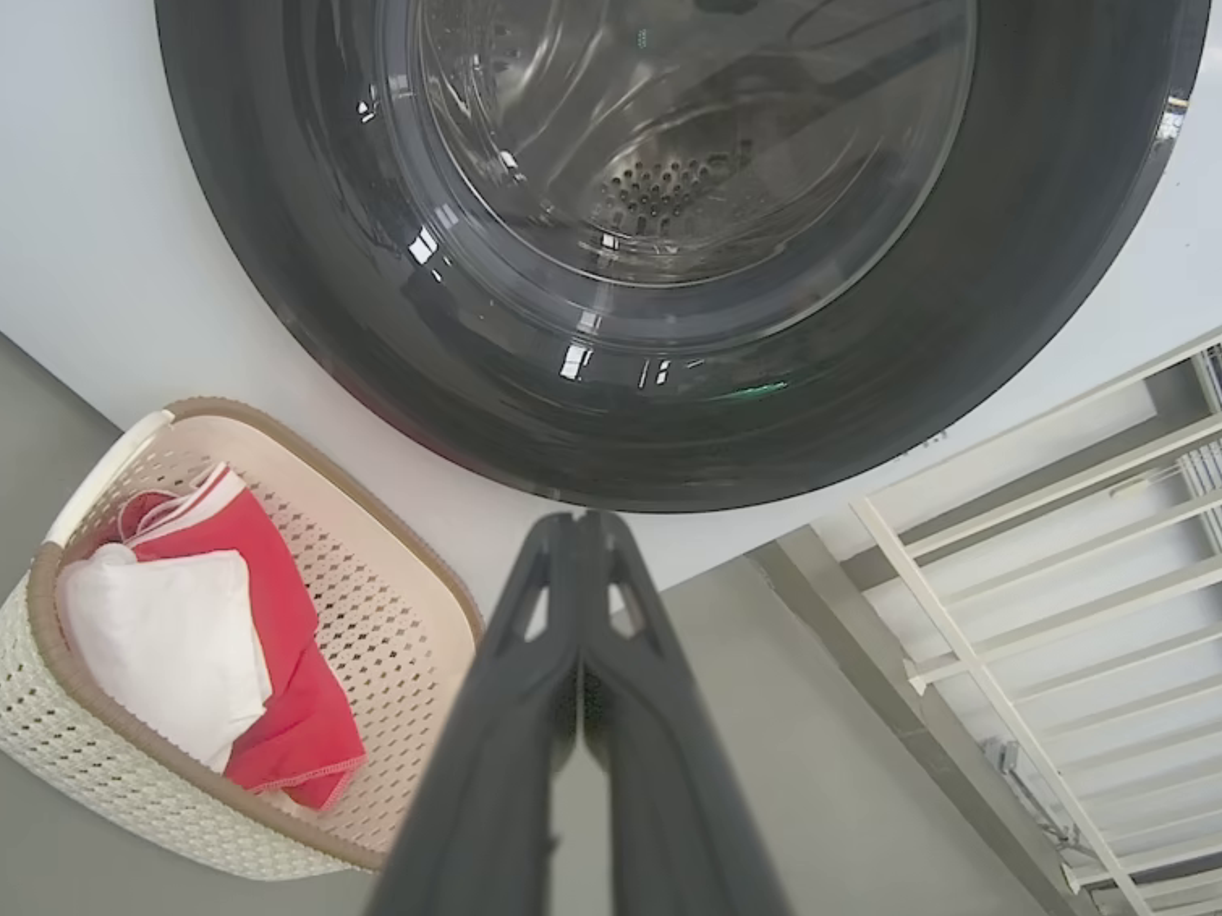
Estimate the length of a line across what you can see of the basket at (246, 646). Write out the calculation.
Actual size ≈ 25.7 cm
Edges: (130, 831), (350, 482)
Size in pixels = sqrt((350 - 130)^2 + (831 - 482)^2) = 413 px
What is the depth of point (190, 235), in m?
0.482
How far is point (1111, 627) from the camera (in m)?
2.001
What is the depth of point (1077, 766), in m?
2.288
